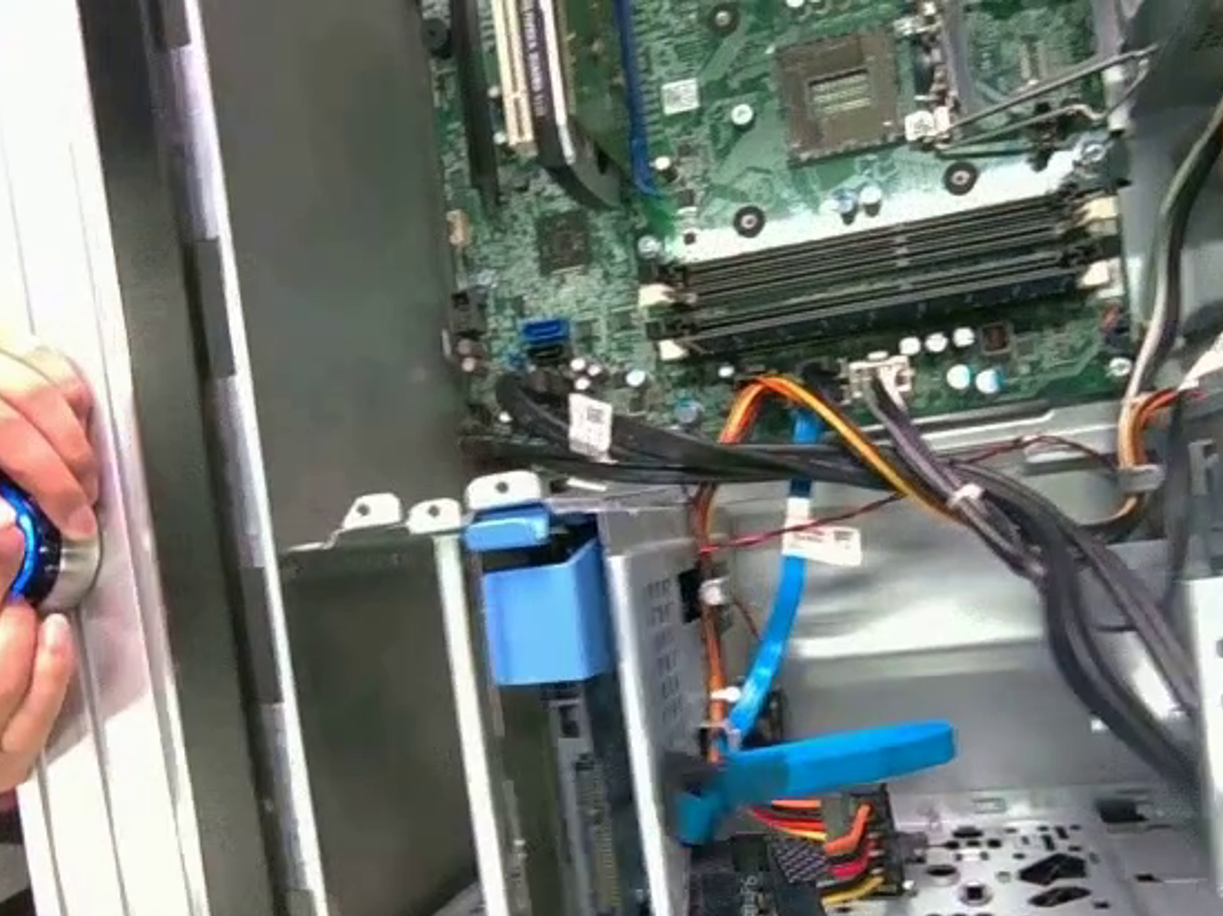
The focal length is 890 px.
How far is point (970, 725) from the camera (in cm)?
33.1
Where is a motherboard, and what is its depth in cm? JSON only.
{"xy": [708, 194], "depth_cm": 32.7}
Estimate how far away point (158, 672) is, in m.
0.421
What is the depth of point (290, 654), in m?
0.205
